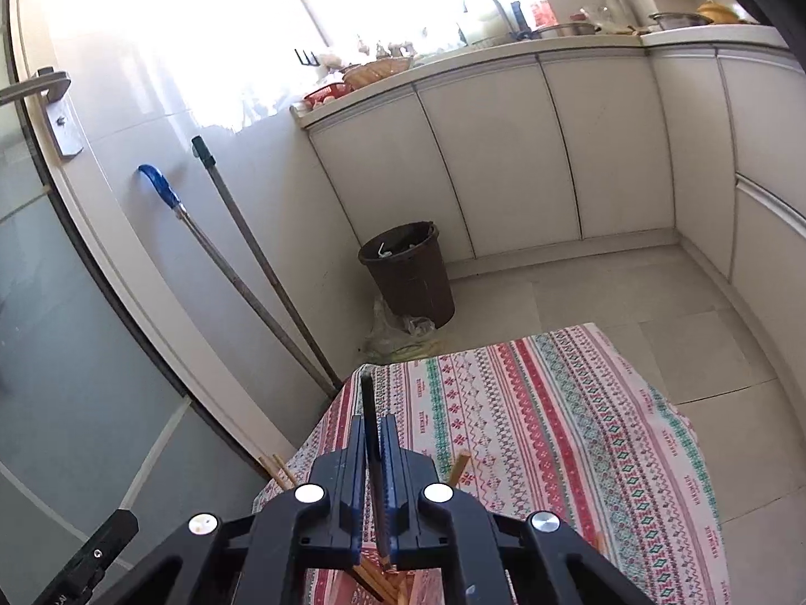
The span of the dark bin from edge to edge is 21.6 centimeters.
